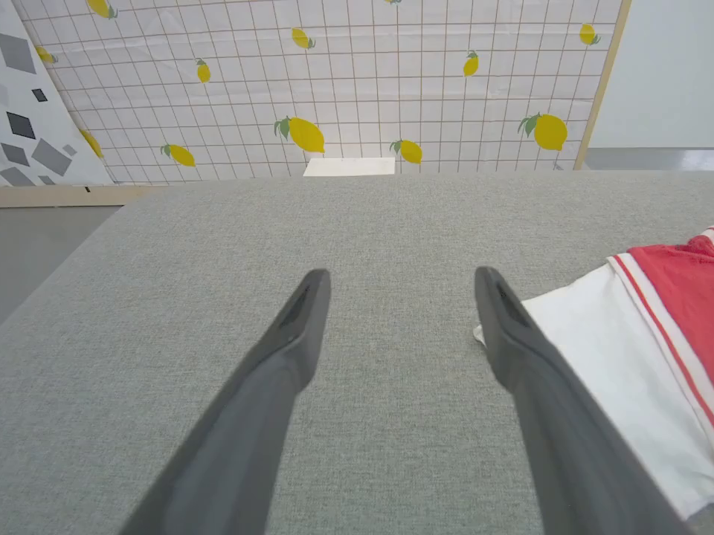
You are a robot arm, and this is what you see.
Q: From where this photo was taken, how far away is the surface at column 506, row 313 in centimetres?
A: 8.4
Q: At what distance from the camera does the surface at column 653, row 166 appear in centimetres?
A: 102.9
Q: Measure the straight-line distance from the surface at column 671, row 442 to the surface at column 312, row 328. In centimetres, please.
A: 20.1
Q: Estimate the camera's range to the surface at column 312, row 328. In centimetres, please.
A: 8.9
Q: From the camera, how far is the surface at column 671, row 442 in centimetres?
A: 16.8
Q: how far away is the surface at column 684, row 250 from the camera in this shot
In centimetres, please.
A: 24.4
